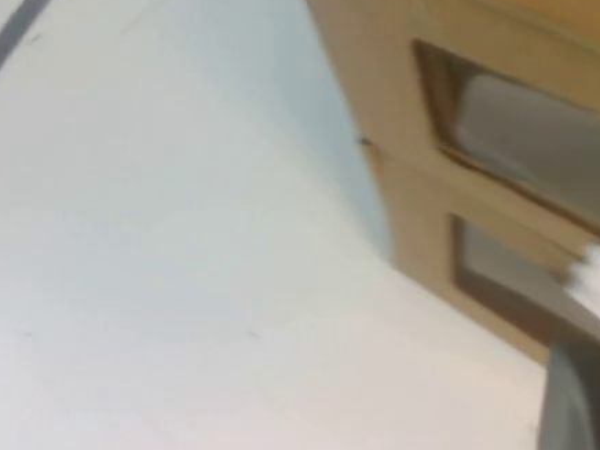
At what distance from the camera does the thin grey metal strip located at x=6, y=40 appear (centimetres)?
73.3 cm
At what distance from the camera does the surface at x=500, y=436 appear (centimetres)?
46.6 cm
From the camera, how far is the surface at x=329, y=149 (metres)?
0.587 m
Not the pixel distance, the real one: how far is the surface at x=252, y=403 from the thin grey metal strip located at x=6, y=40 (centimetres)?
41.7 cm
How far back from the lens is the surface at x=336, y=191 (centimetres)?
56.9 cm
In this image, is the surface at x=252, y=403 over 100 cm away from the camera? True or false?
False
